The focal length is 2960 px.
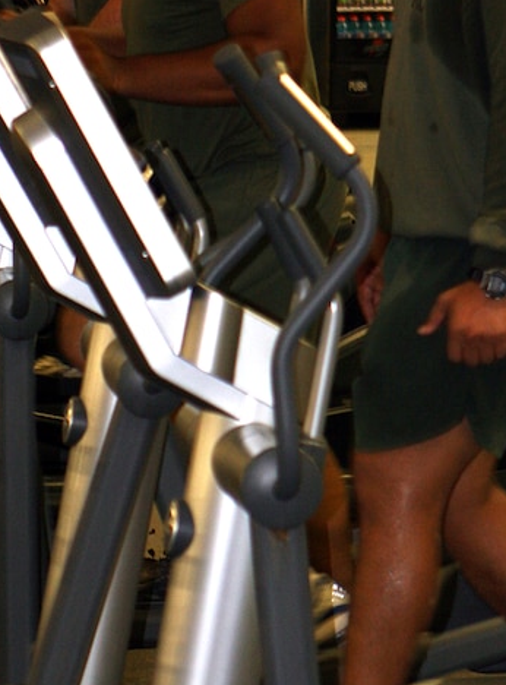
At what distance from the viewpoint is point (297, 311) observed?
6.82 feet

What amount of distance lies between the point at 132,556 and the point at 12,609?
0.49 m

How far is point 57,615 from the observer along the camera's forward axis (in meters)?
2.55

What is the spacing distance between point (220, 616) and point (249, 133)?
2318mm

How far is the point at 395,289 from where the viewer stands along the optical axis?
367 centimetres

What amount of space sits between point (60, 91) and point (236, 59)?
202mm

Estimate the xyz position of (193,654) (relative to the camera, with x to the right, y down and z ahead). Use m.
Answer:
(-0.04, 0.24, 2.25)

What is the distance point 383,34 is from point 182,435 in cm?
1911

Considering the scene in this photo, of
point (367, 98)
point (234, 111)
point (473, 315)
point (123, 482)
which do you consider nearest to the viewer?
point (123, 482)

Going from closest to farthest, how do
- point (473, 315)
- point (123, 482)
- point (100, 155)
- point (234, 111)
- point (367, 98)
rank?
point (100, 155), point (123, 482), point (473, 315), point (234, 111), point (367, 98)

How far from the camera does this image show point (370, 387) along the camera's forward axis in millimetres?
3619

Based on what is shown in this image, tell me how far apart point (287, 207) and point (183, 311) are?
12cm

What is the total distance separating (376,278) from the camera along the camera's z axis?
13.6 ft

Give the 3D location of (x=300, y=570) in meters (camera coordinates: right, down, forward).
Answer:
(0.03, 0.17, 2.17)

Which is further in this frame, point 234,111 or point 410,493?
point 234,111

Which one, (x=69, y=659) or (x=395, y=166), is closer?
(x=69, y=659)

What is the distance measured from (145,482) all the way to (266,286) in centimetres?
135

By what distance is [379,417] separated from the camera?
3.60 meters

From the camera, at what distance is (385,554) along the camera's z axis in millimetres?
3621

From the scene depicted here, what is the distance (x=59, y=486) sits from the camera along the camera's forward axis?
5.64 m

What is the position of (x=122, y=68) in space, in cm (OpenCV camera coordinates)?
(-19, -40, 436)

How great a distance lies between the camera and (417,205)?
11.9 feet

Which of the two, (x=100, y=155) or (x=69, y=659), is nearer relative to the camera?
(x=100, y=155)
